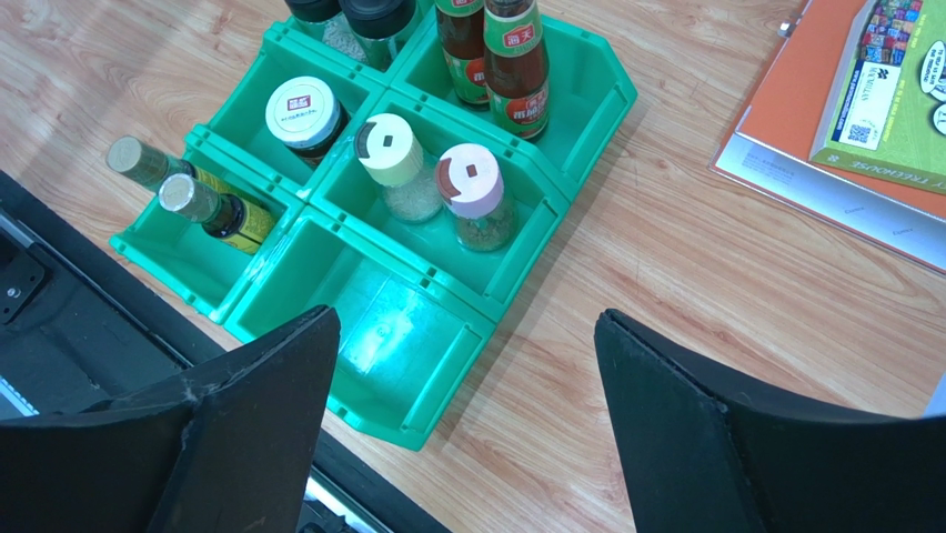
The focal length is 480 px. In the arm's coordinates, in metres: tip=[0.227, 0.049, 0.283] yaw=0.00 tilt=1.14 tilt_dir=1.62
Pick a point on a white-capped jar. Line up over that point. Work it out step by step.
White-capped jar: at (307, 116)
Where the gripper would land: (506, 364)
Offset right in the picture ≈ -0.153 m
Offset up in the picture ≈ 0.196 m
Picture right, in the arm's axes = (cos(yaw), sin(yaw)) = (cos(0.00), sin(0.00)) = (1.000, 0.000)
Picture up, in the arm's axes = (-sin(yaw), cos(yaw)) = (0.000, 1.000)
Move = offset right × picture right + offset up × picture up = -0.153 × (1.000, 0.000) + 0.196 × (0.000, 1.000) = (-0.153, 0.196) m
New position = tip + move = (0.227, 0.049) + (-0.153, 0.196) = (0.074, 0.245) m
Length of the move = √((-0.153)² + 0.196²) = 0.249 m
Lined up before the move (within 0.02 m)? 0.249 ≥ 0.02, so no
